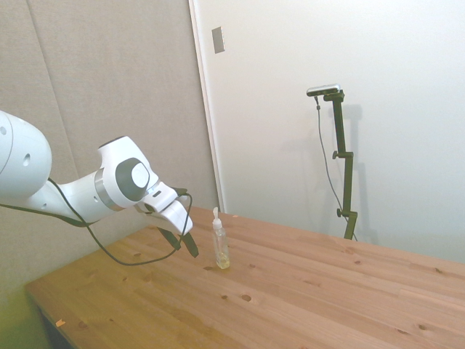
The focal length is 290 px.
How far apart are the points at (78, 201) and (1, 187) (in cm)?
14.2
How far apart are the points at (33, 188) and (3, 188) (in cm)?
8.1
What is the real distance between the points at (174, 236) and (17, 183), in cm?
39.2
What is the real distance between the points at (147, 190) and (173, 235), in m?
0.19
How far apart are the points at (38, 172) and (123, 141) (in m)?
0.17
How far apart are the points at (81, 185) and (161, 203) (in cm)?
16.5
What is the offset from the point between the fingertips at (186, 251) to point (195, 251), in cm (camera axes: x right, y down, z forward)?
3.1, -1.0, -3.9
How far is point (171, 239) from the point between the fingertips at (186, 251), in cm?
5.3
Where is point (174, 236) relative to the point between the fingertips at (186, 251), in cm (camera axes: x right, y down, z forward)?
-3.7, -3.5, 1.9
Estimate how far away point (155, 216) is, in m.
0.73
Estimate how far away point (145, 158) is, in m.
0.67
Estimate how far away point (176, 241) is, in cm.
80.9
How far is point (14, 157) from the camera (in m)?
0.47
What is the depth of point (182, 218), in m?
0.66
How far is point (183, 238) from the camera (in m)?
0.71
